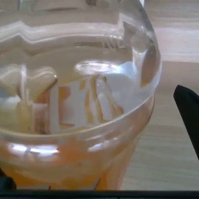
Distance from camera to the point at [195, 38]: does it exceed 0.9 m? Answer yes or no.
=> no
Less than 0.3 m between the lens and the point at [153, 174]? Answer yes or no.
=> yes
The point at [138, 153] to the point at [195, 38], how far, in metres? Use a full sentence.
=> In the real scene, the point at [138, 153] and the point at [195, 38] are separated by 0.296 m, point to point.
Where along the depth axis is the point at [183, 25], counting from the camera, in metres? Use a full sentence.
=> Looking through the camera, the point at [183, 25] is about 0.376 m away.
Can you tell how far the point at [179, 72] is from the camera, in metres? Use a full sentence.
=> The distance between the lens and the point at [179, 72] is 0.395 m.
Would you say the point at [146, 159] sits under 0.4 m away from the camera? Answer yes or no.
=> yes
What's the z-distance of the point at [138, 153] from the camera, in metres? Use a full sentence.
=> The point at [138, 153] appears at a camera distance of 0.235 m.
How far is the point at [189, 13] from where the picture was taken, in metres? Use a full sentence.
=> The estimated depth of the point at [189, 13] from the camera is 0.360 m.
